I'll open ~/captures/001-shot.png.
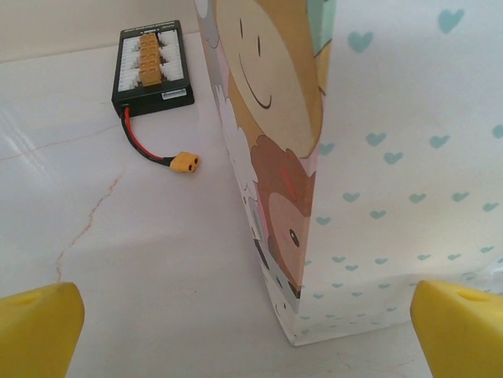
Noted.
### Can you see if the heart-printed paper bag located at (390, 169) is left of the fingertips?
no

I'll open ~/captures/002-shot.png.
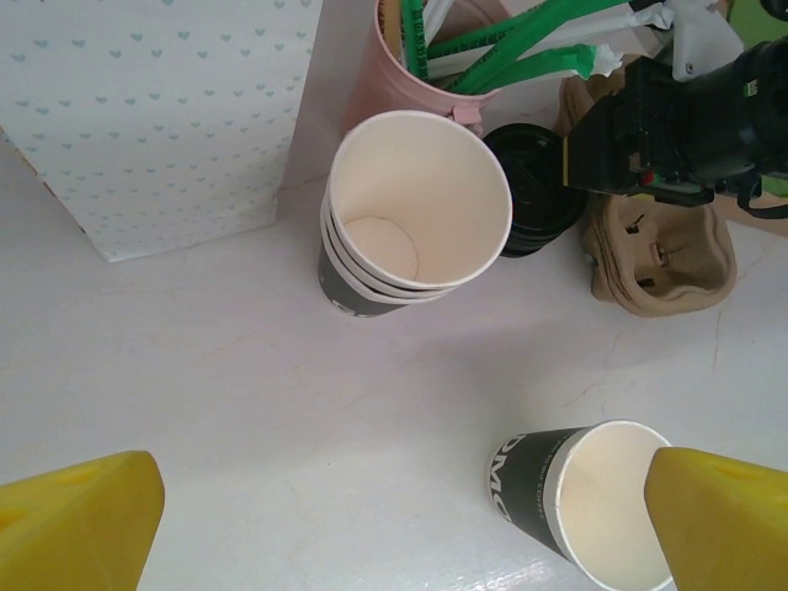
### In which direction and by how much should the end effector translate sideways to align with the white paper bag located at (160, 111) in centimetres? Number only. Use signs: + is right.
-9.3

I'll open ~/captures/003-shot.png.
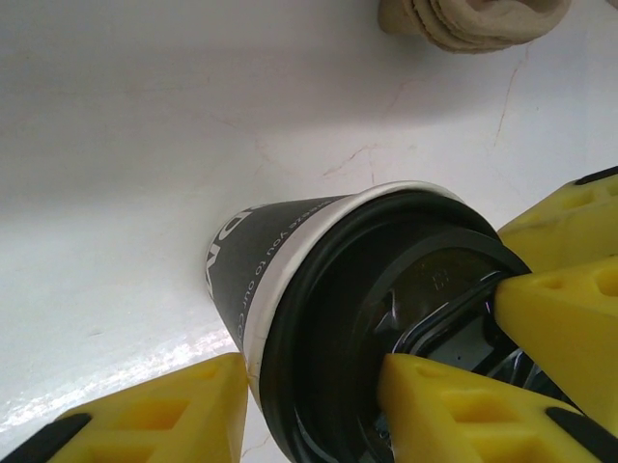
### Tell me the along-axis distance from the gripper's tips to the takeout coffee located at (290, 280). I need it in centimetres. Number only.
0.9

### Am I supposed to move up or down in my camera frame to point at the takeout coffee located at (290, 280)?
up

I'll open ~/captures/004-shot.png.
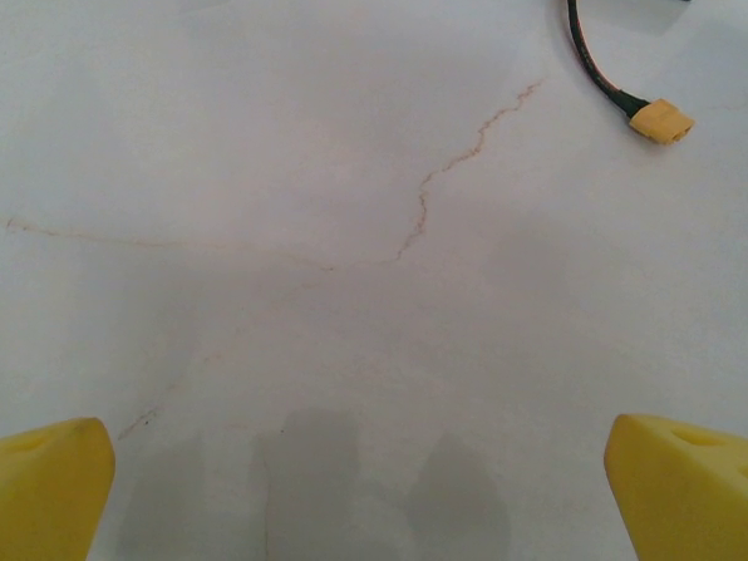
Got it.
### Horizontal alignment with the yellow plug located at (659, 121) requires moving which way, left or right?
right

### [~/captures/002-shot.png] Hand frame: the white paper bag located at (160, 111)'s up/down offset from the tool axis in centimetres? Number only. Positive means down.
-5.5

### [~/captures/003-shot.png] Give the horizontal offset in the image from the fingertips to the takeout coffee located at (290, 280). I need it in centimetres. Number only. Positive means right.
-0.6

